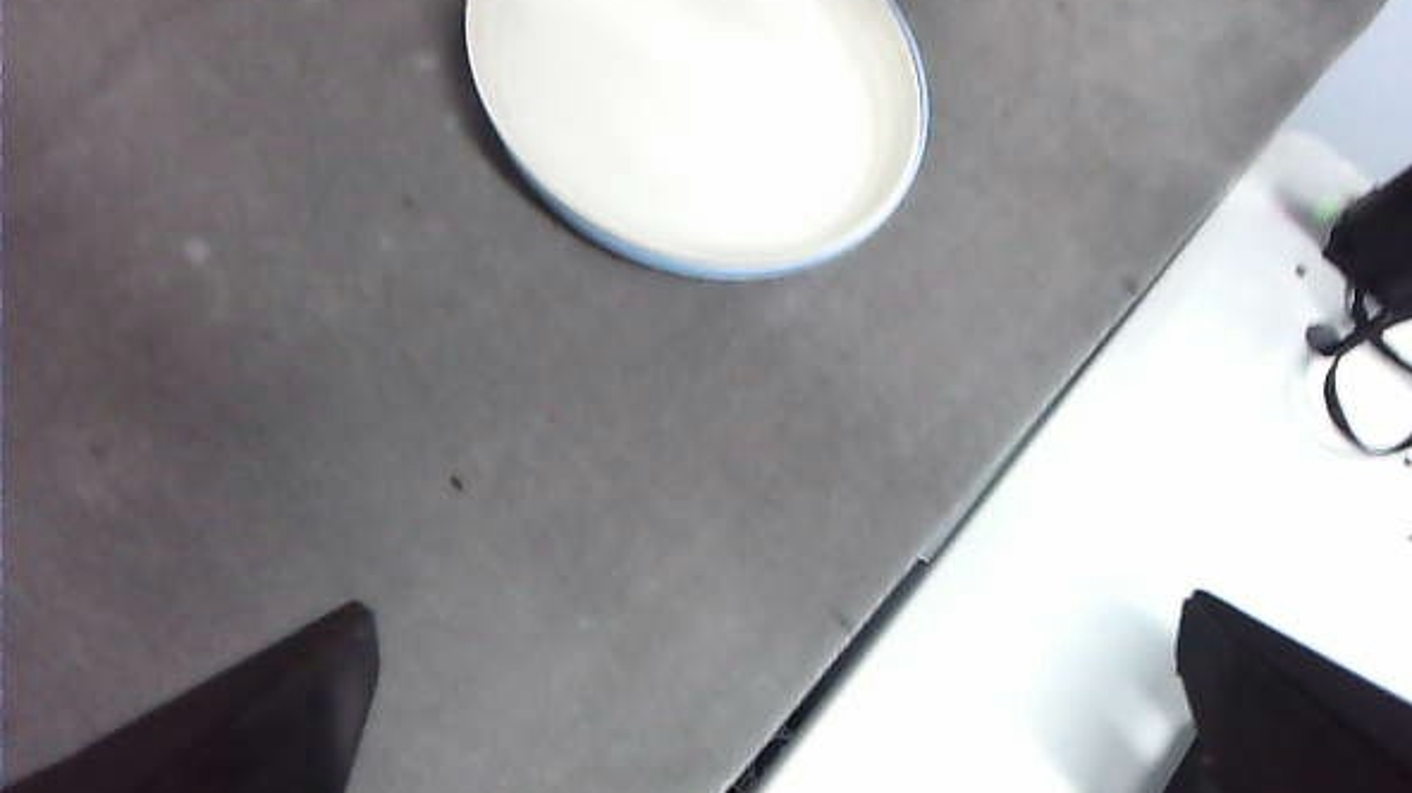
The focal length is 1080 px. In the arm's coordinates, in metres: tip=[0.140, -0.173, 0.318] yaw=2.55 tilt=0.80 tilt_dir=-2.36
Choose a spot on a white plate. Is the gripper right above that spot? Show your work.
White plate: at (698, 72)
Going straight down, the gripper lands at: (628, 788)
Error right in the picture ~ 0.015 m
Error up in the picture ~ 0.304 m
Picture right, in the arm's axes = (cos(yaw), sin(yaw)) = (cos(2.55), sin(2.55)) = (-0.830, 0.558)
Picture up, in the arm's axes = (-sin(yaw), cos(yaw)) = (-0.558, -0.830)
Move = error right * picture right + error up * picture up = 0.015 * (-0.830, 0.558) + 0.304 * (-0.558, -0.830) = (-0.182, -0.244) m
Goal = tip + move = (0.140, -0.173) + (-0.182, -0.244) = (-0.042, -0.417) m
Distance to move = sqrt((-0.182)**2 + (-0.244)**2) = 0.304 m
Lined up (within 0.02 m)? 0.304 >= 0.02, so no
